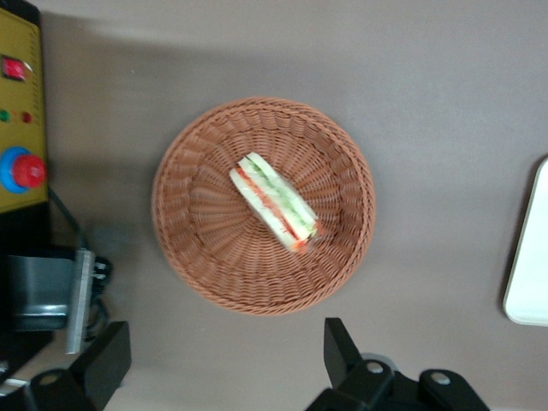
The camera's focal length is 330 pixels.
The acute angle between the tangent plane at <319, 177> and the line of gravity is 77°.
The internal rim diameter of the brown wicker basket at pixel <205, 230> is 27 centimetres.
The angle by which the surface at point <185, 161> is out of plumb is 32°.
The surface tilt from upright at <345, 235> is 27°.
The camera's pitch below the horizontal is 79°.
